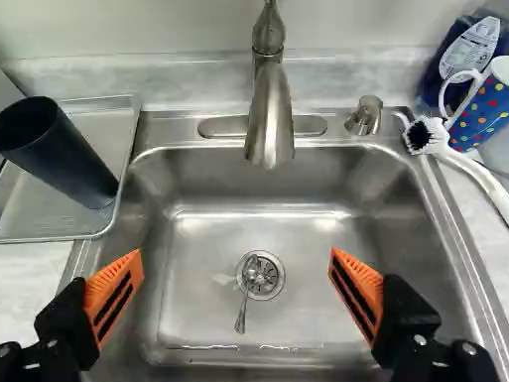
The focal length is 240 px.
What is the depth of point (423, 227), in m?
0.393
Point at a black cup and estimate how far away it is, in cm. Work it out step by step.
Pixel: (31, 133)
Opposite edges: (40, 178), (74, 125)
Size in the image = √((74 − 40)² + (178 − 125)²) = 63 px
Physical size ≈ 8.0 cm
Distance = focal length × physical size / size in the image = 240 × 8.0 / 63 = 30.5 cm
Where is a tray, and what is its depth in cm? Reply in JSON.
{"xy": [22, 209], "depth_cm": 41.2}
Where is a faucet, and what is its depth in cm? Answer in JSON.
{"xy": [269, 145], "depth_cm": 22.6}
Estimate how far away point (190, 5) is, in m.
0.393
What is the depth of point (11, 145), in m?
0.290
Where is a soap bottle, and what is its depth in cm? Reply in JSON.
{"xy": [494, 26], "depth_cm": 32.5}
